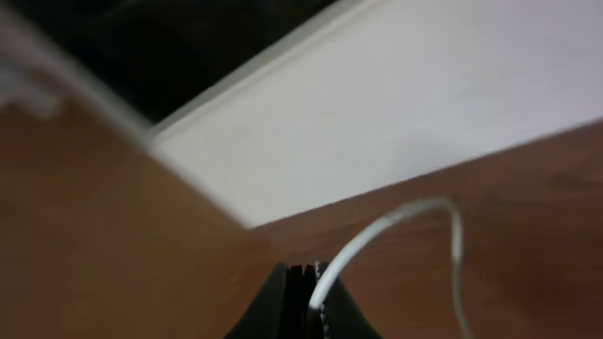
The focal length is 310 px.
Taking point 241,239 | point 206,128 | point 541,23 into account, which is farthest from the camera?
point 241,239

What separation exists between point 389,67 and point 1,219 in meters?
0.642

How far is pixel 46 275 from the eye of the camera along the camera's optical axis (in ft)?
1.579

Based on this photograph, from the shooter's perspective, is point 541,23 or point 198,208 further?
point 198,208

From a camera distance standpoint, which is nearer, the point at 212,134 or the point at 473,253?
the point at 473,253

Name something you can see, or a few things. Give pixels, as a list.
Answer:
- white cable (415,209)

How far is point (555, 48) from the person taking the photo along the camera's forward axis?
0.437 m

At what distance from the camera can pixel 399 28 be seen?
1.470 feet

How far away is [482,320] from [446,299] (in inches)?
2.17

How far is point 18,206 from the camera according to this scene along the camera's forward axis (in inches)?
18.78

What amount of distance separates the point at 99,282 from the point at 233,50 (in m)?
0.484

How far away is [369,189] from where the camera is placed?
0.707 meters

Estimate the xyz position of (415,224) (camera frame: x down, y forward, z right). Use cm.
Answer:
(10.5, 58.6, 21.3)

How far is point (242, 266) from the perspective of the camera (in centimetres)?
81.3

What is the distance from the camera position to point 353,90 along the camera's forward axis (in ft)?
1.743

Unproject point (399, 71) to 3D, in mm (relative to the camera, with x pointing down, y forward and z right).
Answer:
(-160, 494, 156)

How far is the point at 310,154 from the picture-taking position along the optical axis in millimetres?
656

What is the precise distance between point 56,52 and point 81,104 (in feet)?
0.322
